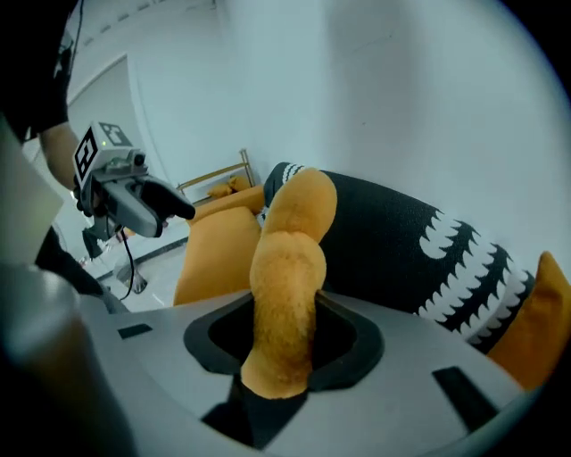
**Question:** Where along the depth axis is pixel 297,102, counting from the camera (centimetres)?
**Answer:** 39 centimetres.

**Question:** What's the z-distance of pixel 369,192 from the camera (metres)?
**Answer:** 0.25 metres.

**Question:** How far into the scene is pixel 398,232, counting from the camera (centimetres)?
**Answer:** 20 centimetres.

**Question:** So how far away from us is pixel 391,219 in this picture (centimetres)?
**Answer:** 21 centimetres.

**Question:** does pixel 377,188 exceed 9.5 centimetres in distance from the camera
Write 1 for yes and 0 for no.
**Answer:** 1

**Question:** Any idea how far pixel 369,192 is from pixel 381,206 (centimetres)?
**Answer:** 4 centimetres.

